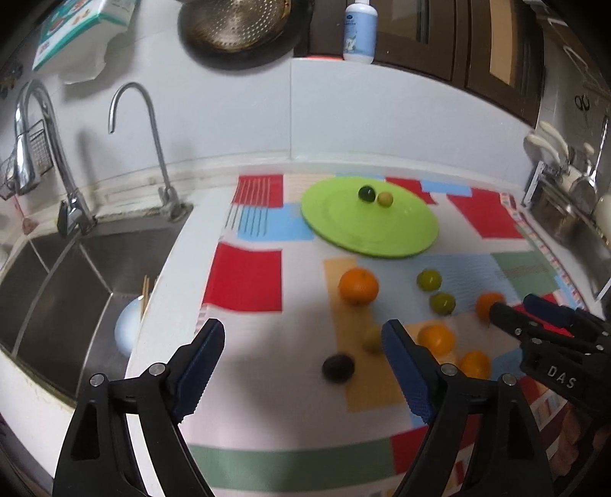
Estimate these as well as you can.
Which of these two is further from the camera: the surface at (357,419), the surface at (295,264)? The surface at (295,264).
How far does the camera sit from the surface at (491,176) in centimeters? 44.7 cm.
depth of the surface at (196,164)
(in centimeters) 41.4 cm.
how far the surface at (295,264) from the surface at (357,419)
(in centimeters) 18.5 cm.
